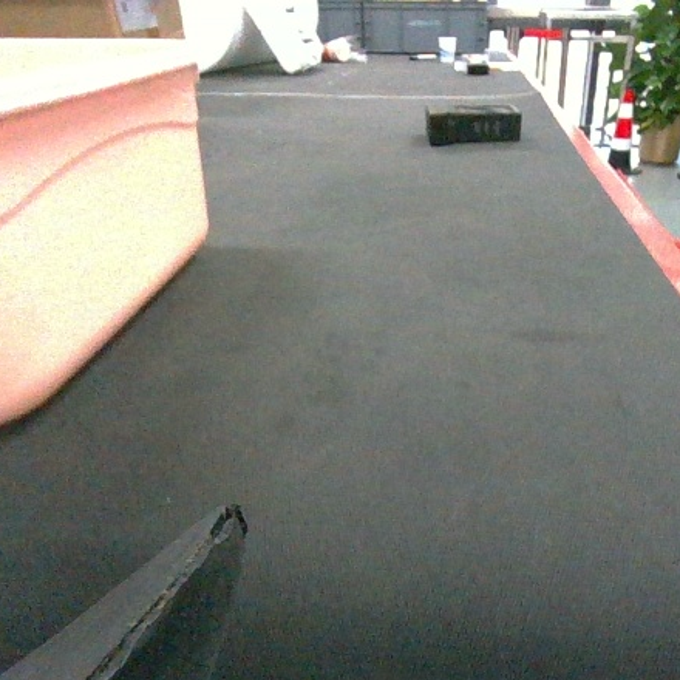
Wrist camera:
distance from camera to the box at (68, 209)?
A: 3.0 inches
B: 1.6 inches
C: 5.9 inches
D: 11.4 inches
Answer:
D: 11.4 inches
